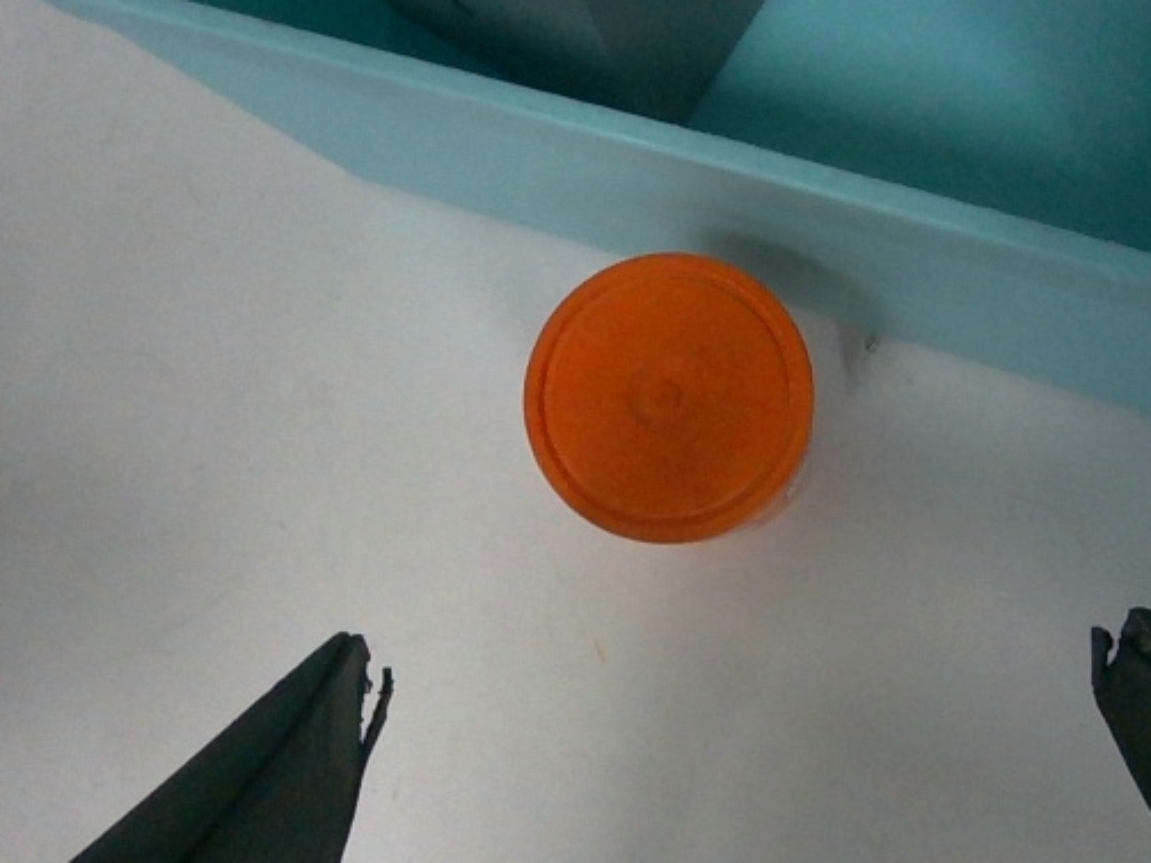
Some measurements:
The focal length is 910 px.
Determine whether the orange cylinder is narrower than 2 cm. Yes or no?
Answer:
No.
